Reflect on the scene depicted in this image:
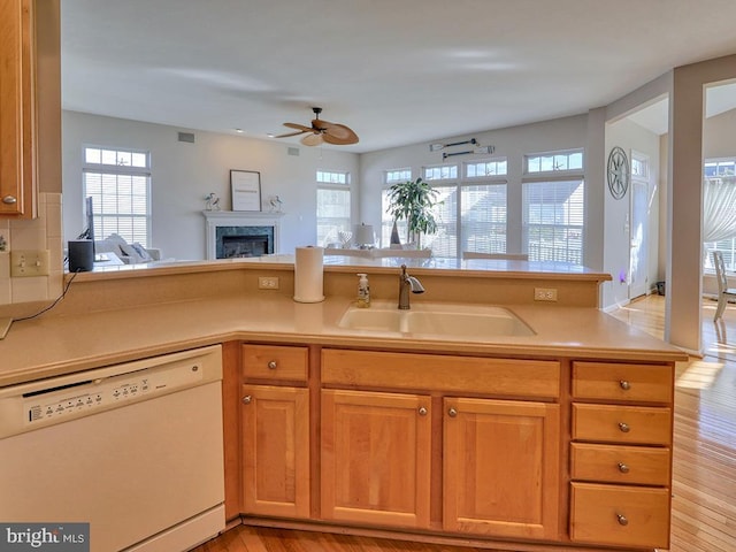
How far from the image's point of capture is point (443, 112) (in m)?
6.32

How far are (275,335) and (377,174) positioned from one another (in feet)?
27.7

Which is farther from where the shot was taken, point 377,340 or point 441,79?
point 441,79

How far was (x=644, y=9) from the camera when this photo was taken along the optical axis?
3.26 m

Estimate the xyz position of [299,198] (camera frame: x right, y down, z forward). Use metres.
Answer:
(-1.38, -1.56, 9.09)

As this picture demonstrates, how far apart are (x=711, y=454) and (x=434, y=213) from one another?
664 cm

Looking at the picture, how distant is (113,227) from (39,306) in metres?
5.66

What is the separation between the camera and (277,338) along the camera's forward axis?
1694 mm

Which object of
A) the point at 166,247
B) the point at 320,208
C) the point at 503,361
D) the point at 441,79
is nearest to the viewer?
the point at 503,361

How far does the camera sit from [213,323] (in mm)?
1814

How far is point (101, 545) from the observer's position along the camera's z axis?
1.44m

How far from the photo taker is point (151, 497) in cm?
154

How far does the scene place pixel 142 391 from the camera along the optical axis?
1479 mm

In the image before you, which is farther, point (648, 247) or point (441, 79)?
point (648, 247)

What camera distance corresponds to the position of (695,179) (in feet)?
14.3

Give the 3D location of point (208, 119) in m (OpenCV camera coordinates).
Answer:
(-2.39, -2.35, 6.76)

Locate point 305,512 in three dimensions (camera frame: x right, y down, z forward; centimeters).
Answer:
(-24, 92, 176)

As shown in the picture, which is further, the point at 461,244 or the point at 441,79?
the point at 461,244

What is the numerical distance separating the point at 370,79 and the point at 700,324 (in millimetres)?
4202

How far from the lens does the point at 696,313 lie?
4.45 meters

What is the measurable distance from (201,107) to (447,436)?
584 cm

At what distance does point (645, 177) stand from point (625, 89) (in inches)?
117

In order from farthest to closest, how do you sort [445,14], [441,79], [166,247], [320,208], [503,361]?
[320,208]
[166,247]
[441,79]
[445,14]
[503,361]
